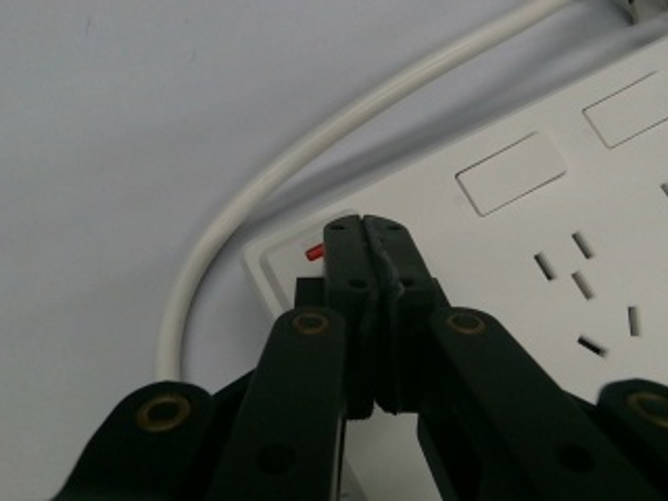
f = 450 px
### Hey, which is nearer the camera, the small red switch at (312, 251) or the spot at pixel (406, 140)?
the small red switch at (312, 251)

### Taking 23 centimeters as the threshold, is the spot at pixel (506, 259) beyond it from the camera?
no

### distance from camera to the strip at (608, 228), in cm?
12.4 centimeters

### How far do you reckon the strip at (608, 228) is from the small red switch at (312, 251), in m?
0.081 meters

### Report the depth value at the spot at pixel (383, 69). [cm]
15.9 centimeters

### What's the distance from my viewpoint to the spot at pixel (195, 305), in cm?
13.8 centimeters

